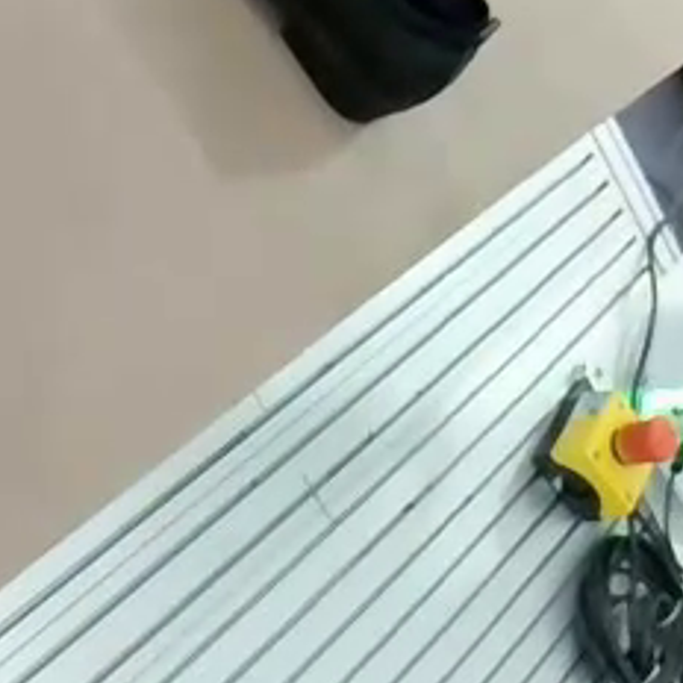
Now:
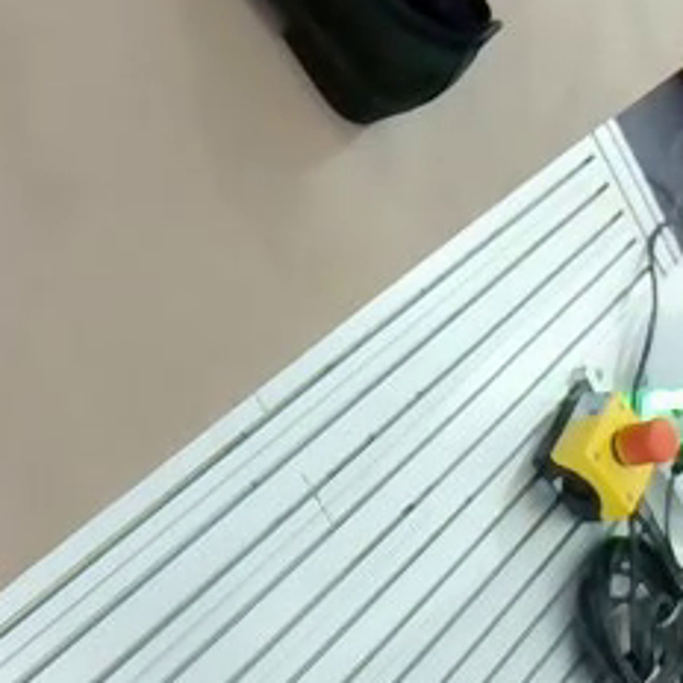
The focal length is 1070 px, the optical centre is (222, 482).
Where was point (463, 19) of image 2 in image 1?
[462, 17]
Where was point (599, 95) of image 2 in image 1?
[598, 93]
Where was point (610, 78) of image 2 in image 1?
[610, 75]
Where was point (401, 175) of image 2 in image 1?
[400, 173]
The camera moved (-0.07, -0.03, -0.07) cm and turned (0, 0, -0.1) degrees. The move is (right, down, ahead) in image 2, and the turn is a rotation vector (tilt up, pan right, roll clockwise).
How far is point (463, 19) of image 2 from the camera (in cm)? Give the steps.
Match in image 1: (462, 17)
Lens distortion: too large to triangulate
Estimated depth ≈ 53.0 cm
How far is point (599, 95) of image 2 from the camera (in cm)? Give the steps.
Match in image 1: (598, 93)
Lens distortion: too large to triangulate
Estimated depth ≈ 73.2 cm
